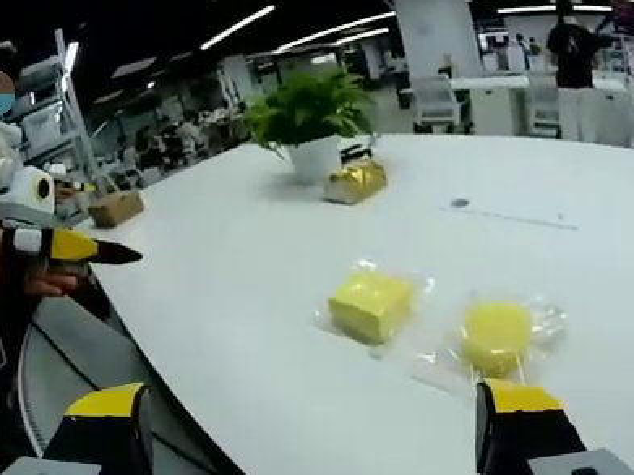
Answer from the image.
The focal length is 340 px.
To make the yellow silicone block located at (368, 305) as far from the camera as the potted plant, which way would the yellow silicone block located at (368, 305) need to move, away from the camera or toward the camera?
Answer:
away from the camera
Would the potted plant need a longer hook than the yellow silicone block located at (368, 305) to pull it in to the camera?
Answer:
yes
If pixel rows were numbered from the bottom of the photo upward, which of the potted plant or the yellow silicone block located at (368, 305) would sit on a lower-numbered row?
Answer:
the yellow silicone block
